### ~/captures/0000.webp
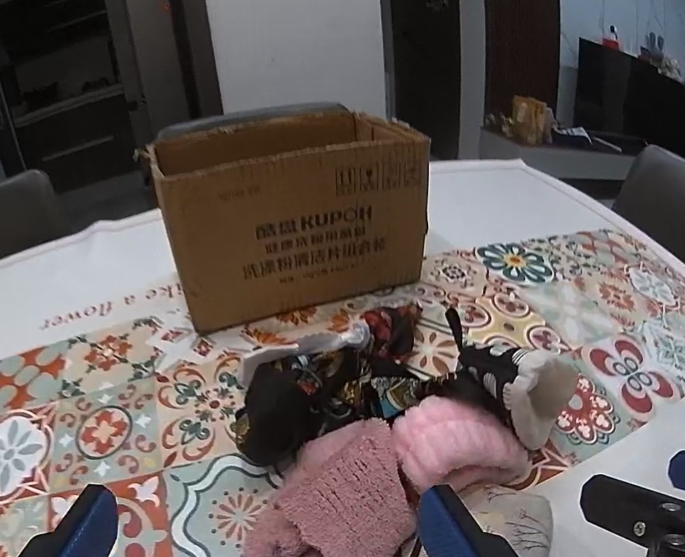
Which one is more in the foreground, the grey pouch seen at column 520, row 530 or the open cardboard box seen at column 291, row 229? Should be the grey pouch.
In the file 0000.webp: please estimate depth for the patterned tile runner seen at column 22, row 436 Approximately 27.0 centimetres.
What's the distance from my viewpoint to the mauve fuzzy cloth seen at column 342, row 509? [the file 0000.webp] Roughly 20.1 centimetres from the viewpoint.
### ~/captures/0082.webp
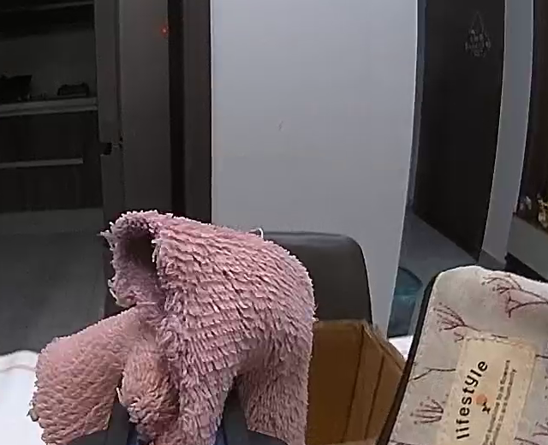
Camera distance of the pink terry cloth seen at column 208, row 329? It's about 9.8 centimetres away.
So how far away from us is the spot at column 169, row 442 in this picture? Estimated at 8.8 centimetres.
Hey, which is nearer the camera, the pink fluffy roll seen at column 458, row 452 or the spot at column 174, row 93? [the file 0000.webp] It's the pink fluffy roll seen at column 458, row 452.
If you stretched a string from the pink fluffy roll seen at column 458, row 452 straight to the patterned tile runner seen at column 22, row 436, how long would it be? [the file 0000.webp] ~33.0 centimetres
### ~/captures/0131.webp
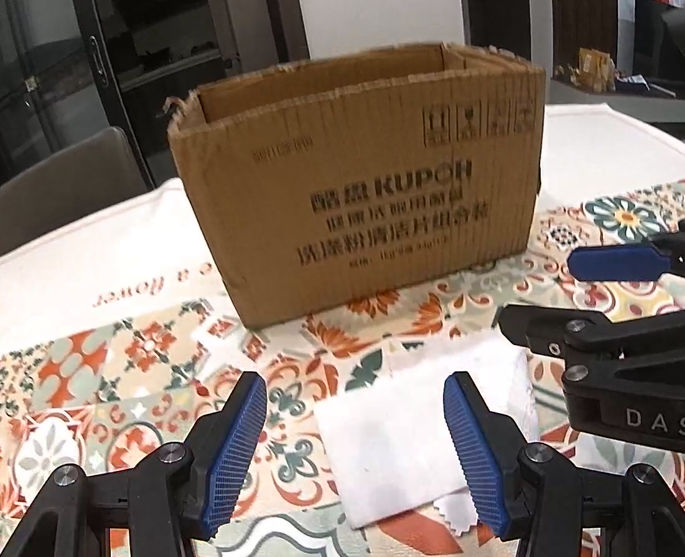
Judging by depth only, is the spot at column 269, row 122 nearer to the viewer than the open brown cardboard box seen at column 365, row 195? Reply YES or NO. YES.
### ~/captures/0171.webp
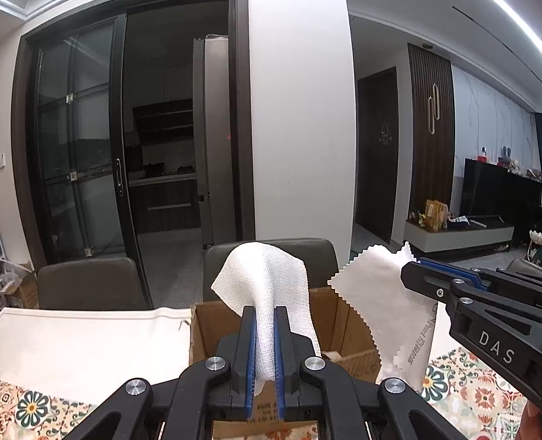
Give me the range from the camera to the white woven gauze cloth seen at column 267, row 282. 12.8 centimetres from the camera.
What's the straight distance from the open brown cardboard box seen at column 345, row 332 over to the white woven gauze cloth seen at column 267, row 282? approx 30.4 centimetres
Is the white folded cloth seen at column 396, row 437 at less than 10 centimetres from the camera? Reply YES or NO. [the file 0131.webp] NO.
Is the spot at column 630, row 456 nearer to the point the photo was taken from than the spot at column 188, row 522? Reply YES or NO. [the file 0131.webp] NO.
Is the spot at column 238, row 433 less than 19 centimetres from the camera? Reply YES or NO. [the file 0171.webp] NO.
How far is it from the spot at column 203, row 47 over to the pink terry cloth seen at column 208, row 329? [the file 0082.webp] I get 129.7 centimetres.
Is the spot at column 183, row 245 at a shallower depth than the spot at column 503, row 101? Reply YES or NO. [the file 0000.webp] YES.
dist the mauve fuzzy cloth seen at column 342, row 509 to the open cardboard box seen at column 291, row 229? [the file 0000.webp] It's about 22.3 centimetres.
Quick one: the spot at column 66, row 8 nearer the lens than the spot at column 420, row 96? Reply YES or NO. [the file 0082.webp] YES.
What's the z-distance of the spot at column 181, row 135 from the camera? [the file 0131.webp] That's 17.2 centimetres.
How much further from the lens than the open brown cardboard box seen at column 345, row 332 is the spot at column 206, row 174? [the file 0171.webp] The spot at column 206, row 174 sits 116.3 centimetres further back.
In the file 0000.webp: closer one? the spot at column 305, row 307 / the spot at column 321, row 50 Should be the spot at column 305, row 307.
